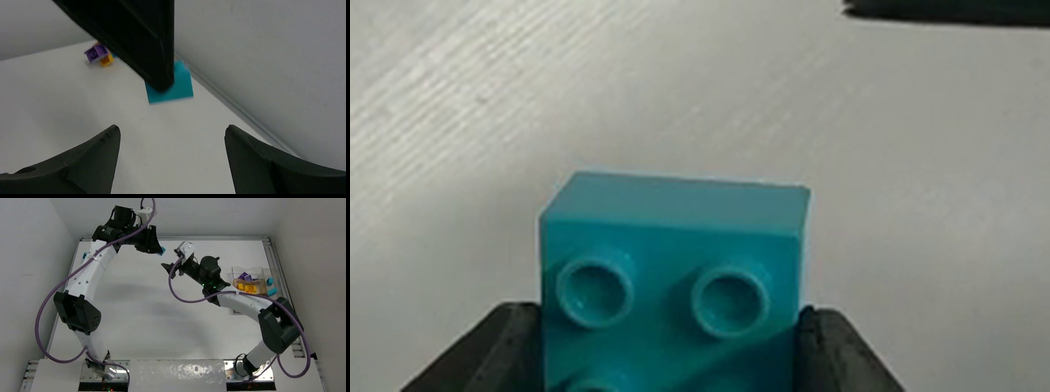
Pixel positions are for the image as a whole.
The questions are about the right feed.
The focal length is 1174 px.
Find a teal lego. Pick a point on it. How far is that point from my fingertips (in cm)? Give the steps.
Where the fingertips would meet: pixel (664, 333), depth ~ 14.9 cm
Teal lego: pixel (674, 315), depth ~ 13.8 cm
Ahead = object depth - fingertip depth = 13.8 - 14.9 = -1.1 cm
Right of the fingertips ~ 0.2 cm
Down from the fingertips ~ -0.3 cm
Straight-line distance = sqrt(ahead**2 + right**2 + down**2) = sqrt((-1.1)**2 + 0.2**2 + (-0.3)**2) = 1.2 cm
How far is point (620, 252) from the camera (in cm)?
13.8
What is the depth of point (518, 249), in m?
0.435
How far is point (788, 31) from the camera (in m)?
0.482
